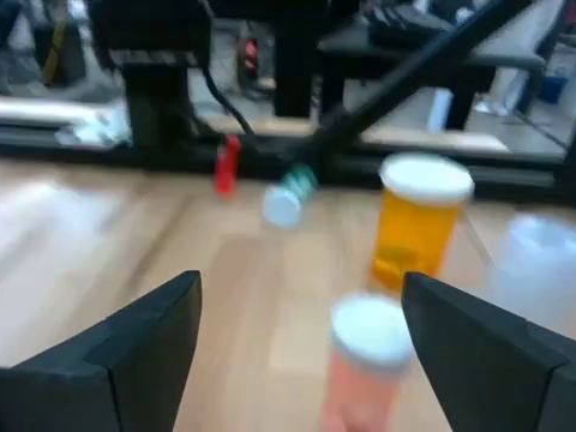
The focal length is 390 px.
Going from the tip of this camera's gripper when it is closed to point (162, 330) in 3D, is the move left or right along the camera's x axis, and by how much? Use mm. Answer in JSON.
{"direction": "left", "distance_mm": 29}

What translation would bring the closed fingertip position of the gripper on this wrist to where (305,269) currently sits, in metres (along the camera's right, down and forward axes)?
(0.005, 0.012, 0.122)

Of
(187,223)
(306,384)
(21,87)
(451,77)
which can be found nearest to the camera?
(306,384)

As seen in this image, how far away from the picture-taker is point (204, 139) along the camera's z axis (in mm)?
345

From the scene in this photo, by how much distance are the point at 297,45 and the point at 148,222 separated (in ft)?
1.705

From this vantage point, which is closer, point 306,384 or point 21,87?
point 306,384

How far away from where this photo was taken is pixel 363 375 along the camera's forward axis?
116mm

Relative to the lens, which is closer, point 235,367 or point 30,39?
point 235,367

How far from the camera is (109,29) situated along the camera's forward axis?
27.3cm

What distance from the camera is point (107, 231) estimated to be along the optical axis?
0.830ft

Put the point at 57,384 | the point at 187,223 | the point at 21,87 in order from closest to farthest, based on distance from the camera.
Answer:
1. the point at 57,384
2. the point at 187,223
3. the point at 21,87

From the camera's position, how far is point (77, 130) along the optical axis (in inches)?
13.63

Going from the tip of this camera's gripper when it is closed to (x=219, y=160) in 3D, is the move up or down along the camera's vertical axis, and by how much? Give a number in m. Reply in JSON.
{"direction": "up", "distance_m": 0.065}

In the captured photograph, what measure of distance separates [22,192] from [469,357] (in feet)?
1.067

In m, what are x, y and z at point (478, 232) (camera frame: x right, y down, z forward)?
(0.133, 0.011, 0.278)

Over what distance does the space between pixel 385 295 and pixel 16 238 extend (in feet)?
0.762

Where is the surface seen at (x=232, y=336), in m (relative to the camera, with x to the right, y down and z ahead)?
(-0.027, 0.058, 0.185)

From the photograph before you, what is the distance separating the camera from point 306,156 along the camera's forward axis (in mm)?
315

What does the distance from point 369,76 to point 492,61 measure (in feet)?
0.592

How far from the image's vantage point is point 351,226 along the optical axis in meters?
0.276

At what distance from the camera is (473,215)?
0.300m

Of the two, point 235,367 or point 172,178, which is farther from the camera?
point 172,178

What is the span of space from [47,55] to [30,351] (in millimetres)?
4072

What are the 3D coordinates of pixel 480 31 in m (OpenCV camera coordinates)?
(0.128, -0.123, 0.266)

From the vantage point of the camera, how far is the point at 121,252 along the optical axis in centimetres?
23.5

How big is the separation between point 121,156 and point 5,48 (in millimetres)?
4236

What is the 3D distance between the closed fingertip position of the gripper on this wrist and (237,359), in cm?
8.2
